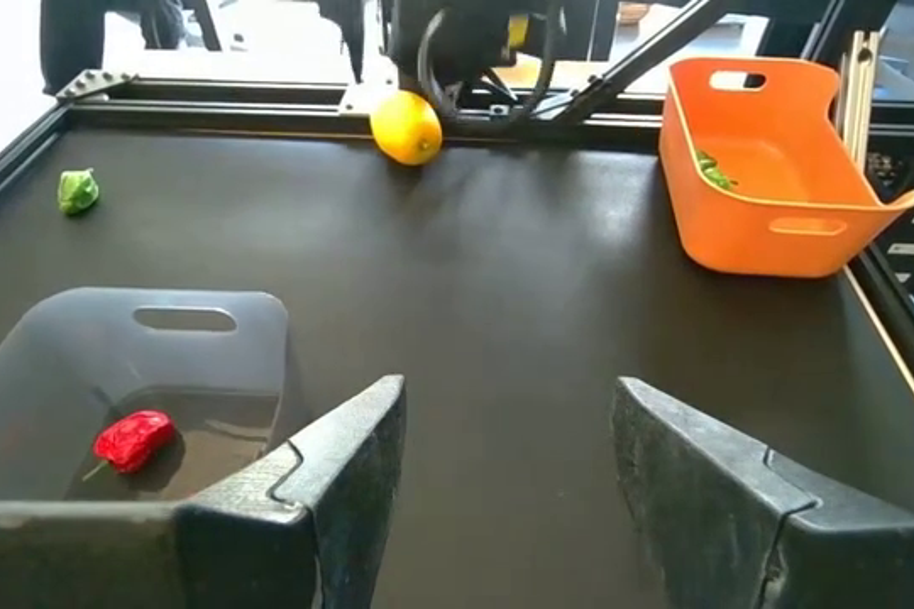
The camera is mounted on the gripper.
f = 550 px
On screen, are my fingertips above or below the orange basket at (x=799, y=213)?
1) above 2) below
2
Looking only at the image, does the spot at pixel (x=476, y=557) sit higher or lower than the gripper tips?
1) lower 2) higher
1
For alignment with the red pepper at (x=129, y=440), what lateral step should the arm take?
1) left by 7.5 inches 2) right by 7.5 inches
1
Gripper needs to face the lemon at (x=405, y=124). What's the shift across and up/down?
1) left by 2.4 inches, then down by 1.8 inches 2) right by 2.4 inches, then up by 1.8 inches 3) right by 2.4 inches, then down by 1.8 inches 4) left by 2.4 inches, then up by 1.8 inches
4
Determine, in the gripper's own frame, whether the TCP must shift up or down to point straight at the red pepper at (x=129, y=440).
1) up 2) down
2
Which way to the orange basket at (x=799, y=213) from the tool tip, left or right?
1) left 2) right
2
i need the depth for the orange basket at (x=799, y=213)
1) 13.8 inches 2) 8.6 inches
1
